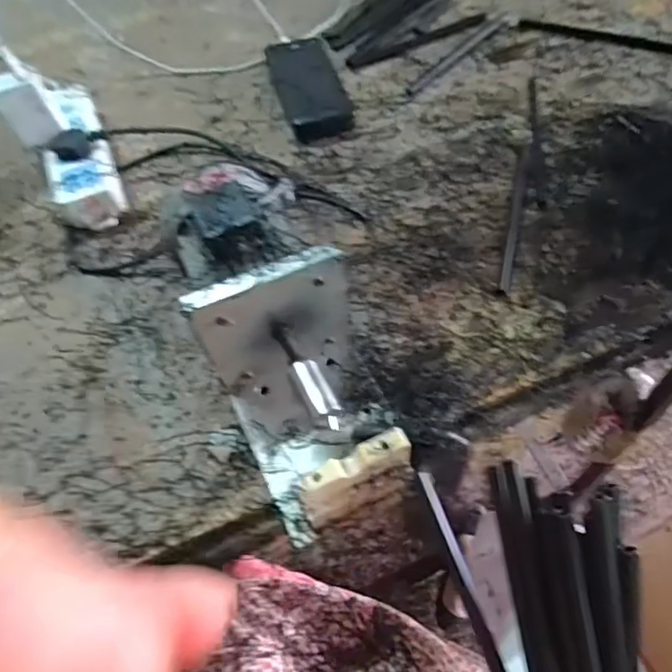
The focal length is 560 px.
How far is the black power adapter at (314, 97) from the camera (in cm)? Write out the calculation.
Edge pixels: (290, 41), (330, 138)
Physical size ≈ 12.2 cm
Apparent size = √((330 - 290)² + (138 - 41)²) = 105 px
Distance = focal length · physical size / apparent size = 560 · 12.2 / 105 = 65.1 cm
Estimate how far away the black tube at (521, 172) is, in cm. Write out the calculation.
Edge pixels: (535, 78), (502, 295)
Physical size ≈ 23.5 cm
Apparent size = √((535 - 502)² + (295 - 78)²) = 219 px
Distance = focal length · physical size / apparent size = 560 · 23.5 / 219 = 60.1 cm
